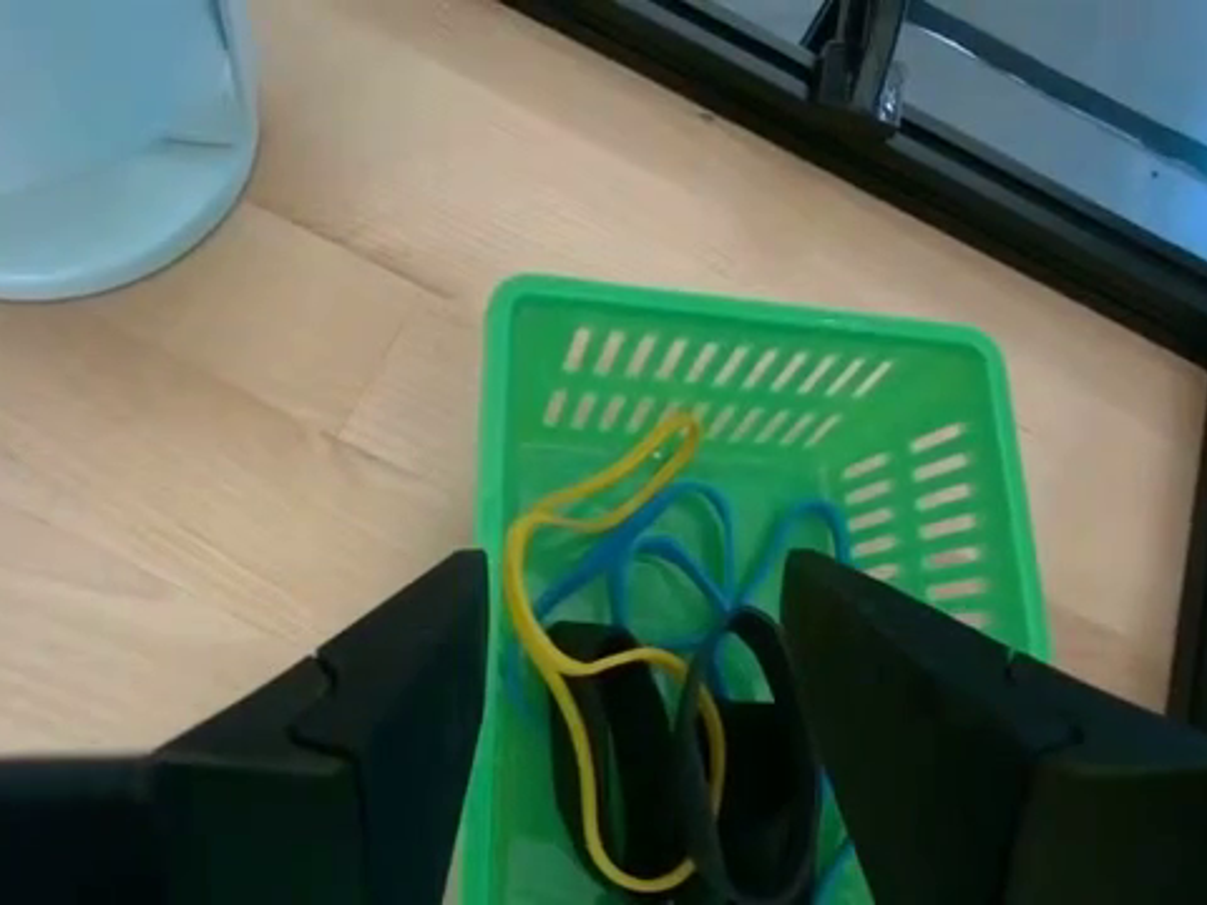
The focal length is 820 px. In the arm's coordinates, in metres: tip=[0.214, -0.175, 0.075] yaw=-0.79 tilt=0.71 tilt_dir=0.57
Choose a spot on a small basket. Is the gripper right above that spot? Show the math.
Small basket: pixel (876, 428)
Spot straight below the gripper: (563, 638)
Offset right in the picture ≈ 0.078 m
Offset up in the picture ≈ 0.053 m
Picture right, in the arm's axes = (cos(yaw), sin(yaw)) = (cos(-0.79), sin(-0.79)) = (0.704, -0.710)
Picture up, in the arm's axes = (-sin(yaw), cos(yaw)) = (0.710, 0.704)
Move = offset right · picture right + offset up · picture up = 0.078 · (0.704, -0.710) + 0.053 · (0.710, 0.704) = (0.093, -0.018) m
New position = tip + move = (0.214, -0.175) + (0.093, -0.018) = (0.307, -0.193) m
Length of the move = √(0.093² + (-0.018)²) = 0.095 m
Lined up (within 0.02 m)? 0.095 ≥ 0.02, so no
